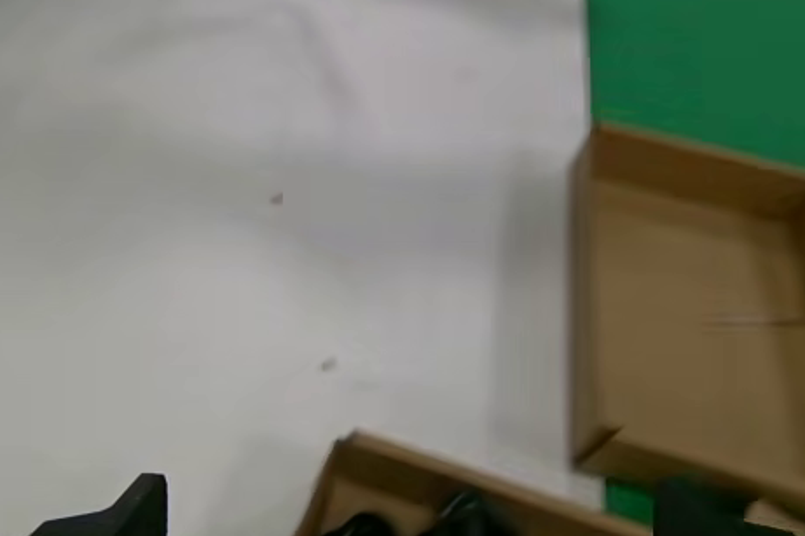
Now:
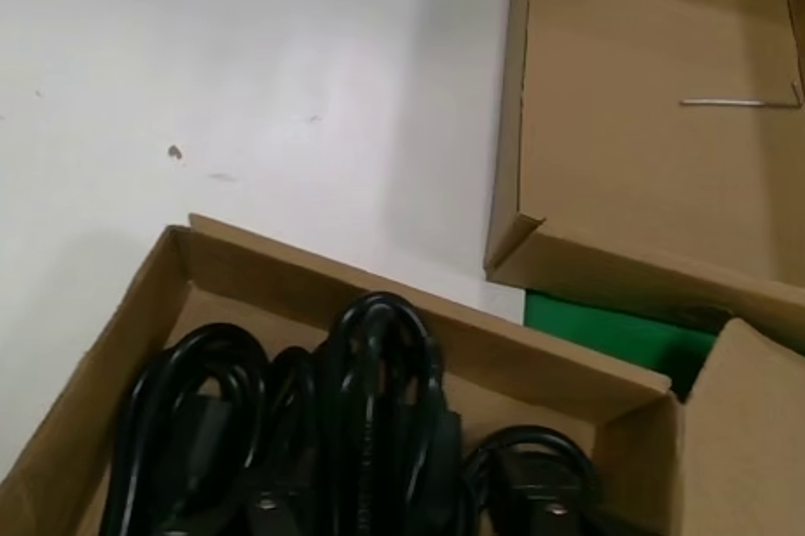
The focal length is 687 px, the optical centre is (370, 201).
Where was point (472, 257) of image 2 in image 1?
[558, 450]
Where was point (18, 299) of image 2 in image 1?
[221, 484]
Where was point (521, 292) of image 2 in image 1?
[601, 481]
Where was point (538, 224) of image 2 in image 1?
[615, 432]
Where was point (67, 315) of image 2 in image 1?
[258, 498]
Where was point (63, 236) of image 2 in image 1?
[251, 434]
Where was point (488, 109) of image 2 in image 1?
[560, 329]
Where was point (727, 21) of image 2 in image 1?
[742, 251]
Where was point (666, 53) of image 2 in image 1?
[695, 279]
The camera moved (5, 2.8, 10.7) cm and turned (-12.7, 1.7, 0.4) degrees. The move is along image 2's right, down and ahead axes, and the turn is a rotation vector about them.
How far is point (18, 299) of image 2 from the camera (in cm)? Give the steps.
Same point in image 1: (221, 484)
Lens distortion: small
With the camera's turn undone = (221, 484) rotated by (12.7, -1.7, -0.4) degrees = (211, 321)
Parallax in x = 211 - 18 = 193 px
Pixels from centre = 211 - 370 = -159 px
Depth = (focal length · move right - pixels from centre · move ahead) / parallax = (687 · 5 - (-159) · 10.7) / 193 = (3435 - (-1701.3)) / 193 = 5136.3 / 193 = 26.6 cm
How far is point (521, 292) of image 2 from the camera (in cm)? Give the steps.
Same point in image 1: (601, 481)
Lens distortion: small
With the camera's turn undone = (601, 481) rotated by (12.7, -1.7, -0.4) degrees = (567, 313)
Parallax in x = 567 - 521 = 46 px
Pixels from centre = 567 - 370 = 197 px
Depth = (focal length · move right - pixels from centre · move ahead) / parallax = (687 · 5 - 197 · 10.7) / 46 = (3435 - 2107.9) / 46 = 1327.1 / 46 = 28.8 cm
